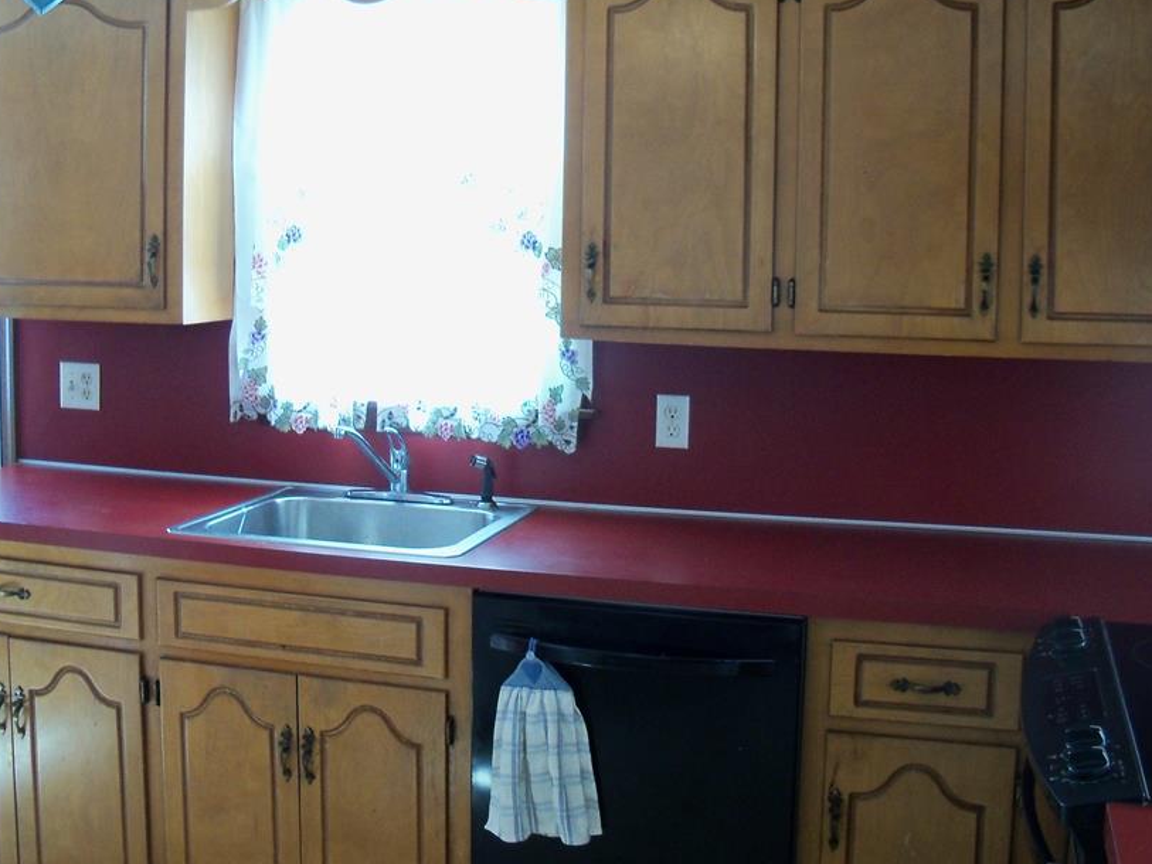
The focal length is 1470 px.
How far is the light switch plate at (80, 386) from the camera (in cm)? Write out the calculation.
Edges: (80, 361), (80, 411)
Actual size ~ 11.9 cm
Size in the image = 411 - 361 = 50 px
Distance from the camera = focal length * actual size / size in the image = 1470 * 11.9 / 50 = 349.9 cm
